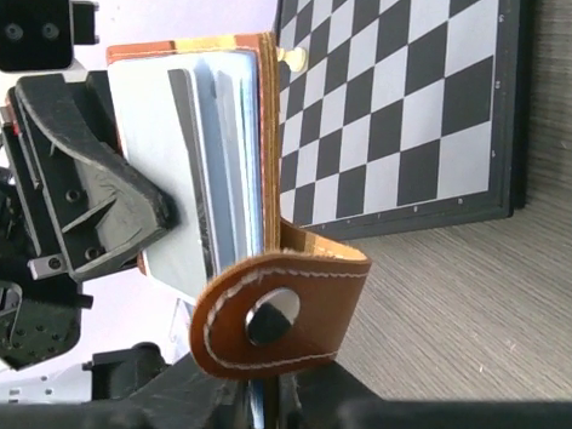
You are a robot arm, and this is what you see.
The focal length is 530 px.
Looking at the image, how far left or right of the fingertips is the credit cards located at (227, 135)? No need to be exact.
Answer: About 1 centimetre left.
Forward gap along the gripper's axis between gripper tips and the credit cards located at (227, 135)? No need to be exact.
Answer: 4 centimetres in the pointing direction.
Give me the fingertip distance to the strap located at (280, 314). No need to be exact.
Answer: That's about 6 centimetres.
